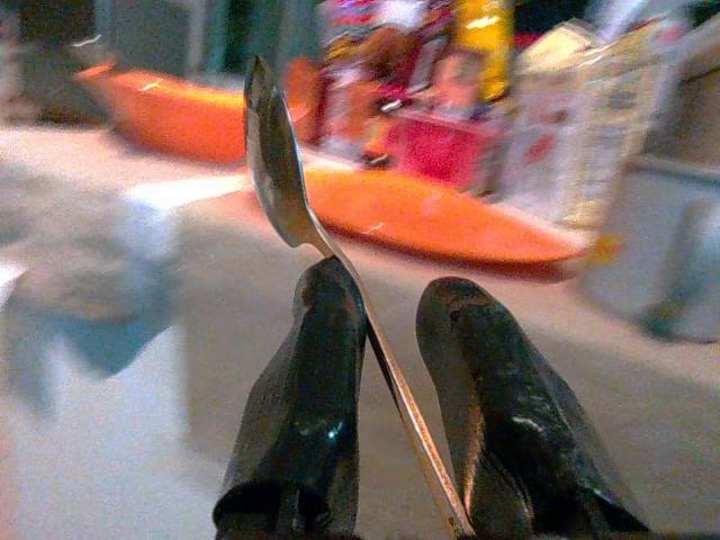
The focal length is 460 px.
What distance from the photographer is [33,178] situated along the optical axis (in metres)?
0.28

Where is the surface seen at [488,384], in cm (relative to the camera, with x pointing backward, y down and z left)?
(-6.4, 1.7, -1.8)

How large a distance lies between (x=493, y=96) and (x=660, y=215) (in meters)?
0.41

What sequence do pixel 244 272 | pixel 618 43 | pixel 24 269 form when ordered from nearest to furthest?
pixel 244 272 < pixel 24 269 < pixel 618 43

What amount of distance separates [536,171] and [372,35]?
11.10 inches

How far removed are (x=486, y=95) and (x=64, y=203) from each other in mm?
482

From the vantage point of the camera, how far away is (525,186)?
20.99 inches

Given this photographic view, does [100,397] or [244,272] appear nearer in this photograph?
[244,272]

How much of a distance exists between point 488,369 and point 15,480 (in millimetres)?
553

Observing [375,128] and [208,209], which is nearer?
[208,209]

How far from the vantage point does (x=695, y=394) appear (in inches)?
7.25

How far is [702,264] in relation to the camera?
0.657 ft

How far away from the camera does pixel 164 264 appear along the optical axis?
27.0cm

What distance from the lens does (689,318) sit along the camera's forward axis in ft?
0.69

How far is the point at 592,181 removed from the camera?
0.48 m

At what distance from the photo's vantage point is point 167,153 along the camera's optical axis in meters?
0.38

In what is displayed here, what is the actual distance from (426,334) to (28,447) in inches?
19.01

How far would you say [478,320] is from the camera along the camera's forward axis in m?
0.08

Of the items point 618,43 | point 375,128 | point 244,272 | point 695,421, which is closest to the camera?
point 695,421

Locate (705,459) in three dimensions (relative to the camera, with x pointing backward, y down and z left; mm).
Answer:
(-188, 82, -144)

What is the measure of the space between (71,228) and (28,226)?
0.130ft

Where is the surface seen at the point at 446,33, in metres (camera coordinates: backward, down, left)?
(-0.584, -0.298, -0.110)

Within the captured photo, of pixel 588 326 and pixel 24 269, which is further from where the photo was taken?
pixel 24 269
